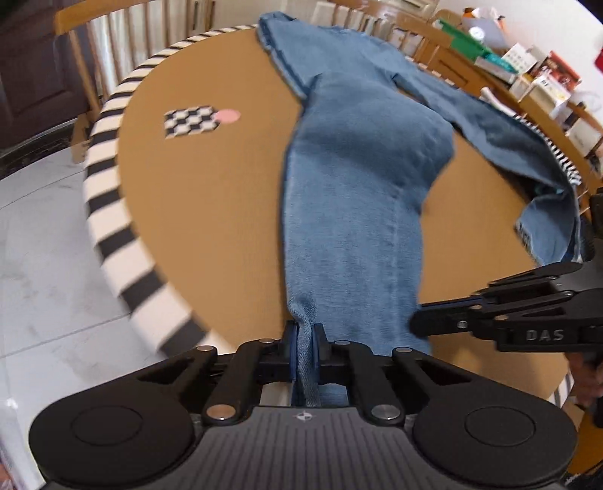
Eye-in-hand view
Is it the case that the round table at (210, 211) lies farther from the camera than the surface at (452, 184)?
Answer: No
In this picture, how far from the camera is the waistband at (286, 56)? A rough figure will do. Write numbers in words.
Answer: Three hundred thirty millimetres
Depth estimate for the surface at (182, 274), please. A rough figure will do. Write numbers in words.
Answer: One hundred sixty-three millimetres
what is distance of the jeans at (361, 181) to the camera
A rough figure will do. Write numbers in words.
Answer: Two hundred fourteen millimetres
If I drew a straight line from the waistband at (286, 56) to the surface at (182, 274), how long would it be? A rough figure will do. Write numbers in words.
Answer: Three hundred fifty-seven millimetres
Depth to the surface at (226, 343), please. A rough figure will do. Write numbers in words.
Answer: One hundred fifty millimetres
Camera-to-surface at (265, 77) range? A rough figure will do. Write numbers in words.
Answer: Three hundred seven millimetres
